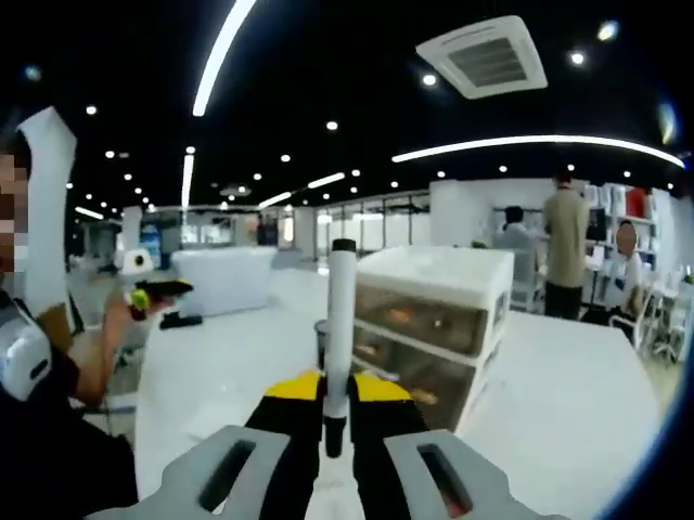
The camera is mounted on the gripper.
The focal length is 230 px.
the spot at 279,209 depth estimate ... 5.53 meters
the spot at 516,192 depth estimate ... 3.56 meters
the spot at 316,231 depth estimate ... 5.68 meters
the spot at 184,165 depth estimate ... 3.48 meters
the spot at 364,234 depth estimate ... 5.63 meters
the spot at 396,219 depth estimate ... 5.47 meters
the spot at 209,251 camera depth ... 0.73 meters
